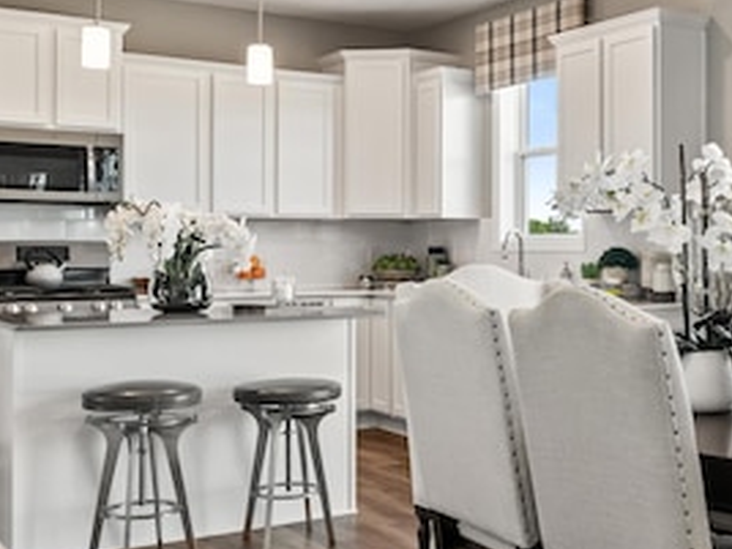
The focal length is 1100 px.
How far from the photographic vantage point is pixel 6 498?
4.34 meters

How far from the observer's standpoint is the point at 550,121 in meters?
6.56

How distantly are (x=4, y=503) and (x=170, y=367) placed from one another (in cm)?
76

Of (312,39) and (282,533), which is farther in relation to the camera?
(312,39)

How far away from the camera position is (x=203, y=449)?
14.9 feet

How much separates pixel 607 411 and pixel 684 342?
483 millimetres

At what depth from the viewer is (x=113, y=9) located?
7.04 metres

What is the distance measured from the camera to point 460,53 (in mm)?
7266

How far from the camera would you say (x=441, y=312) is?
2562mm

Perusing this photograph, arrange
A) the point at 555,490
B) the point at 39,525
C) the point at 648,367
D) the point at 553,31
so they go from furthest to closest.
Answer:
1. the point at 553,31
2. the point at 39,525
3. the point at 555,490
4. the point at 648,367

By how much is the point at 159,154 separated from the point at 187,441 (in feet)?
8.75

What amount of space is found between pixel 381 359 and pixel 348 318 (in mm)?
2307

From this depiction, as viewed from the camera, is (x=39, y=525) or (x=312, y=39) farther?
(x=312, y=39)

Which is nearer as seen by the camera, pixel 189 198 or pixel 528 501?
pixel 528 501

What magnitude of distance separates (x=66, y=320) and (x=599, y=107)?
267 cm

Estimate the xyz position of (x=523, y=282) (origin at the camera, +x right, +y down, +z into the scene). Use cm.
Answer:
(50, 3, 348)

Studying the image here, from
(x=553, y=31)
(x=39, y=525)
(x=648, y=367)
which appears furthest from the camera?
(x=553, y=31)

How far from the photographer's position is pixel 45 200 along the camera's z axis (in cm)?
640

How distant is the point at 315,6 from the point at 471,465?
5.16 meters

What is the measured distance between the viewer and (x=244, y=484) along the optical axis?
4.63m

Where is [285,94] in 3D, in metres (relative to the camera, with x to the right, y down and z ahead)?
(-0.49, -1.14, 7.12)

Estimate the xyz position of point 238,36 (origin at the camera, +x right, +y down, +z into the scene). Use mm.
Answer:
(-797, -1538, 7347)

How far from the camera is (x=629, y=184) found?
238cm
